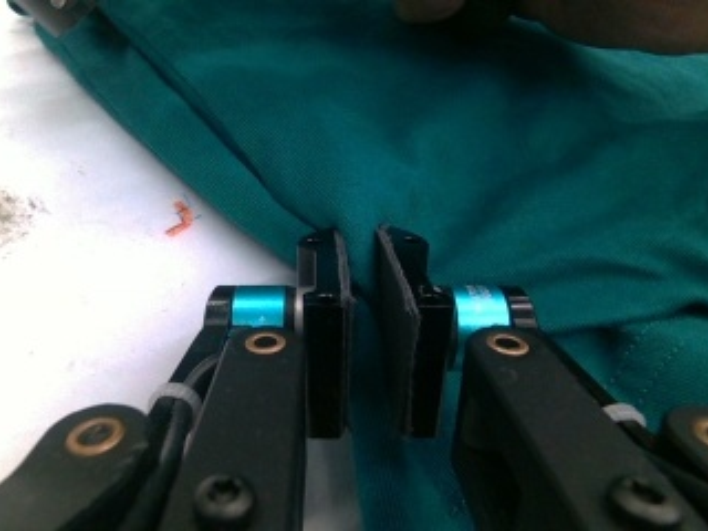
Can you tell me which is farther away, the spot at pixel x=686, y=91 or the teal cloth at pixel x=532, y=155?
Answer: spot at pixel x=686, y=91
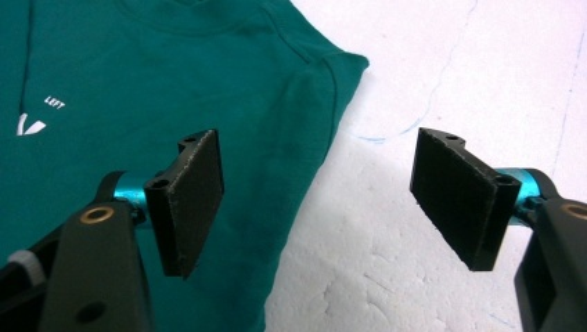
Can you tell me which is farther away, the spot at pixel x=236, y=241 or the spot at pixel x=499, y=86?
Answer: spot at pixel x=499, y=86
